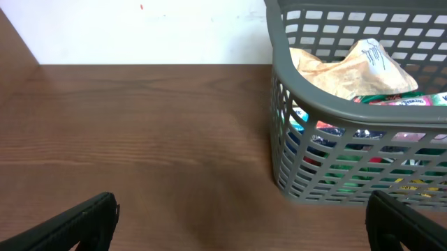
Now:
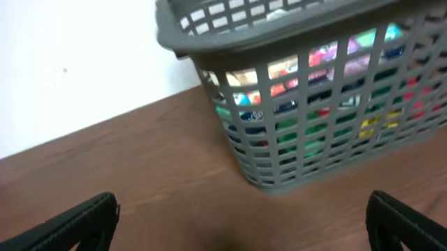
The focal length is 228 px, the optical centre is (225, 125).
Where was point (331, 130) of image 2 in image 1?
[372, 183]
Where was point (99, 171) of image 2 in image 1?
[145, 114]
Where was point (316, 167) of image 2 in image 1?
[341, 199]
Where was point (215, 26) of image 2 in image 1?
[304, 30]
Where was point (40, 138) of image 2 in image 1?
[97, 59]
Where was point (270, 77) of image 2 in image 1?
[352, 138]
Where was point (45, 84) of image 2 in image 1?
[118, 14]
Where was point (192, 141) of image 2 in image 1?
[234, 121]
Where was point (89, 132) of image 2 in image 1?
[141, 70]
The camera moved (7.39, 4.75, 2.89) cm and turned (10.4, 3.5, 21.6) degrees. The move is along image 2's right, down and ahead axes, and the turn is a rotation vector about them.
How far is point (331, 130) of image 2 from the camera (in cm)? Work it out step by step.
Match in image 1: (372, 183)
Lens distortion: small
Corrected for the turn = (372, 183) rotated by (-10.4, -3.5, -21.6) degrees = (377, 168)
Disparity in x = 377 − 331 = 46 px
Pixels from centre = 377 − 225 = 152 px
Depth = (focal length × move right − pixels from centre × move ahead) / disparity = (228 × 7.39 − 152 × 2.89) / 46 = (1684.92 − 439.28) / 46 = 1245.64 / 46 = 27.1 cm
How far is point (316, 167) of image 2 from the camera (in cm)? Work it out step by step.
Match in image 1: (341, 199)
Lens distortion: small
Corrected for the turn = (341, 199) rotated by (-10.4, -3.5, -21.6) degrees = (358, 195)
Disparity in x = 358 − 316 = 42 px
Pixels from centre = 358 − 225 = 133 px
Depth = (focal length × move right − pixels from centre × move ahead) / disparity = (228 × 7.39 − 133 × 2.89) / 42 = (1684.92 − 384.37) / 42 = 1300.55 / 42 = 31.0 cm
